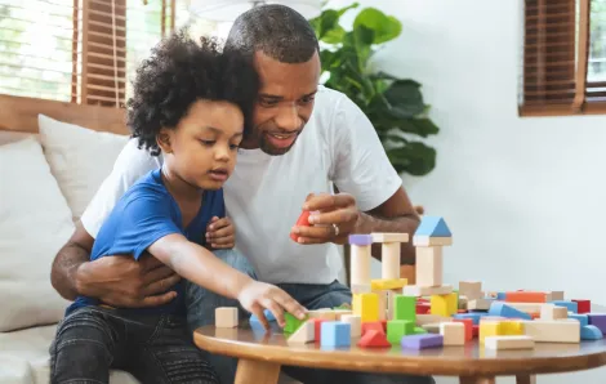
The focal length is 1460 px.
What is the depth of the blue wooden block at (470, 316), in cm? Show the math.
Edge pixels: (453, 315), (486, 315)
True span ≈ 4.3 cm
Span in pixels = 486 - 453 = 33 px
Depth = focal length · true span / span in pixels = 1460 · 4.3 / 33 = 190.2 cm
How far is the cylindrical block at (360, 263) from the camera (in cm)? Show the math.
Edge pixels: (360, 245), (360, 285)
True span ≈ 5.2 cm
Span in pixels = 285 - 245 = 40 px
Depth = focal length · true span / span in pixels = 1460 · 5.2 / 40 = 189.8 cm
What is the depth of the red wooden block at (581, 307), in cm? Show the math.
Edge pixels: (571, 300), (590, 300)
True span ≈ 2.7 cm
Span in pixels = 590 - 571 = 19 px
Depth = focal length · true span / span in pixels = 1460 · 2.7 / 19 = 207.5 cm
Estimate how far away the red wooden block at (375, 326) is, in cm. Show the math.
Edge pixels: (361, 328), (386, 327)
True span ≈ 3.0 cm
Span in pixels = √((386 - 361)² + (328 - 327)²) = 25 px
Depth = focal length · true span / span in pixels = 1460 · 3.0 / 25 = 175.2 cm
